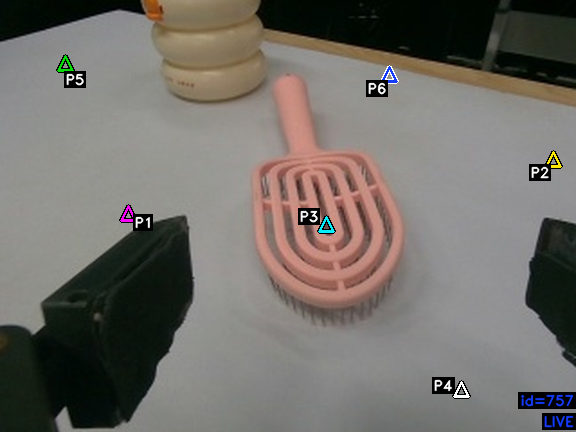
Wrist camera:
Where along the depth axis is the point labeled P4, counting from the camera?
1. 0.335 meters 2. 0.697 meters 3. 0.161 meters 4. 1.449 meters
3
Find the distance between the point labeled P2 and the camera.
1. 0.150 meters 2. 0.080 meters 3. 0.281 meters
3
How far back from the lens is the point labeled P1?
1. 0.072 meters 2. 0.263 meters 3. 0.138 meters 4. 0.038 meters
2
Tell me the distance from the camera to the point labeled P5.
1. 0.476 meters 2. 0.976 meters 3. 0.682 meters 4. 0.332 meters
1
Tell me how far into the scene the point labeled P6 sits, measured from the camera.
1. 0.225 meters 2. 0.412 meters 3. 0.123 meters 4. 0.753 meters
2
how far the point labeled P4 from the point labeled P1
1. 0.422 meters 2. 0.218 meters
2
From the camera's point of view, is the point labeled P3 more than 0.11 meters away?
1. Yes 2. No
1
